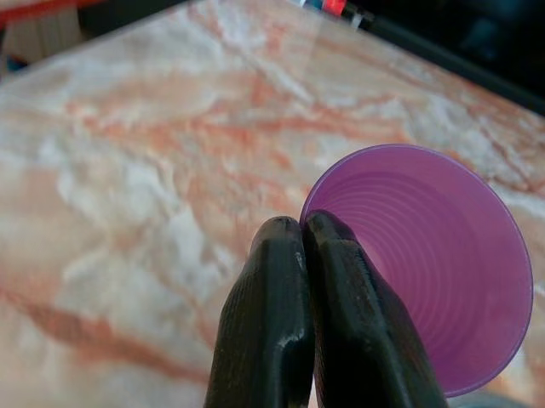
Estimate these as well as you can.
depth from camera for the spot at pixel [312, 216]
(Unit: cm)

9.6 cm, roughly.

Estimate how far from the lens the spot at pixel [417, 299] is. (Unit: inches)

5.8 in.

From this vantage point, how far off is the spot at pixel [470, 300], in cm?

Roughly 12.6 cm from the viewpoint.

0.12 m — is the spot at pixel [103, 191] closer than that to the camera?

nope

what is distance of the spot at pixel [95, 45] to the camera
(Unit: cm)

About 38.6 cm.

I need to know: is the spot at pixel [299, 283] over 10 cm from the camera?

nope

